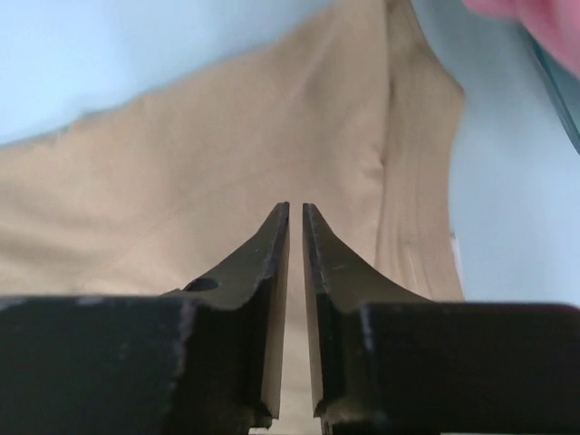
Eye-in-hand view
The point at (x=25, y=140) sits 9 in from the camera.
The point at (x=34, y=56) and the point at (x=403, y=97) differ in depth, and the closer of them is the point at (x=403, y=97).
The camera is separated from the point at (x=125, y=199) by 9 in.
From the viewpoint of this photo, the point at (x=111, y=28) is 8 in away.
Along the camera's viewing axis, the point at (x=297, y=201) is 8 in out.
